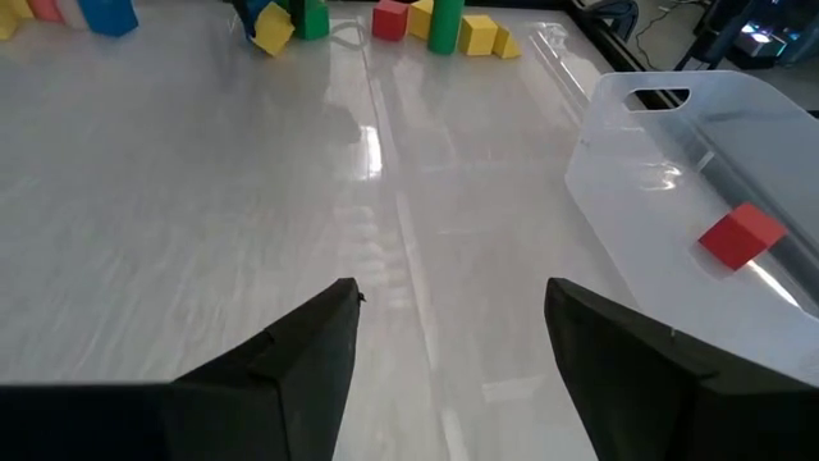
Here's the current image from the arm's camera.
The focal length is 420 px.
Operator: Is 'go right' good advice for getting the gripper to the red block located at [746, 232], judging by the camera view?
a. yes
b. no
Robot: a
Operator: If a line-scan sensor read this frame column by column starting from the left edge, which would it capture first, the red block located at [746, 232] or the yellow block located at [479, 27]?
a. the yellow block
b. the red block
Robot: a
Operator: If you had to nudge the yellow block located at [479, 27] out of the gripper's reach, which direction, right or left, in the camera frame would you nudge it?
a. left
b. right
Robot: b
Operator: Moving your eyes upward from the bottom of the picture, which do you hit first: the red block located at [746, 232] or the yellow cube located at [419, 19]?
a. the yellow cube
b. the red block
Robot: b
